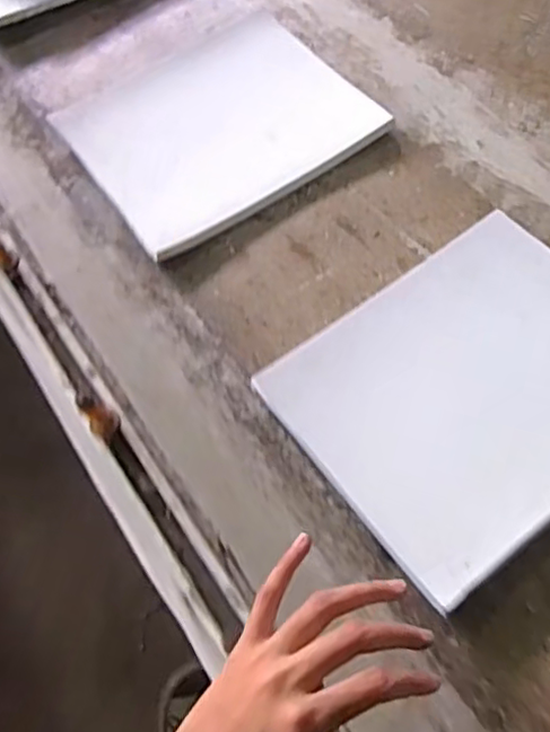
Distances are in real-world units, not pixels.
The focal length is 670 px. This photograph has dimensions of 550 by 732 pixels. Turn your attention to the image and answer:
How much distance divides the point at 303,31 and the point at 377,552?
0.593m

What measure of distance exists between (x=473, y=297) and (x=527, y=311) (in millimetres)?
45

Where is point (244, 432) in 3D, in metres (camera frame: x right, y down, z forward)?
(-0.020, 0.049, 0.528)

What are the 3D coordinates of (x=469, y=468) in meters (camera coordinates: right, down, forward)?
(0.144, 0.073, 0.485)

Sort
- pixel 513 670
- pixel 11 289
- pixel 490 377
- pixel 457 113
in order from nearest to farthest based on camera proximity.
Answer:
pixel 513 670, pixel 490 377, pixel 11 289, pixel 457 113

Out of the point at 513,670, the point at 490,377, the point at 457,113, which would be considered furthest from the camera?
the point at 457,113

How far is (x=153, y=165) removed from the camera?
66.0cm

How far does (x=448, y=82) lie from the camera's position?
68.2cm

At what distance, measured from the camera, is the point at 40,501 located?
4.886 feet

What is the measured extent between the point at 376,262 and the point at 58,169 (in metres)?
0.340

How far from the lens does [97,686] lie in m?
1.274

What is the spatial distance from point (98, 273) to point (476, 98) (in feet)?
1.370

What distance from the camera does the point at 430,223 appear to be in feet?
1.972

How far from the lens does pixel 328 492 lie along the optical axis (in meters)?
0.496

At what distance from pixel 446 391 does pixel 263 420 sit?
14.4 centimetres

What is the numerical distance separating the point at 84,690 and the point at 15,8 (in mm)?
1101

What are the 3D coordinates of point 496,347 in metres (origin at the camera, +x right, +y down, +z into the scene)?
(0.179, -0.016, 0.524)

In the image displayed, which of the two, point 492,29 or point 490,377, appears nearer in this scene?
point 490,377

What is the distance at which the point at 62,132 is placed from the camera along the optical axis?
2.316ft

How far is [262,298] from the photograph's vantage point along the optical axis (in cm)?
58.4

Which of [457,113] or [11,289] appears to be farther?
[457,113]

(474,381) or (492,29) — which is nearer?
(474,381)

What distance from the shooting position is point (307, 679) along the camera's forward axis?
1.083 ft
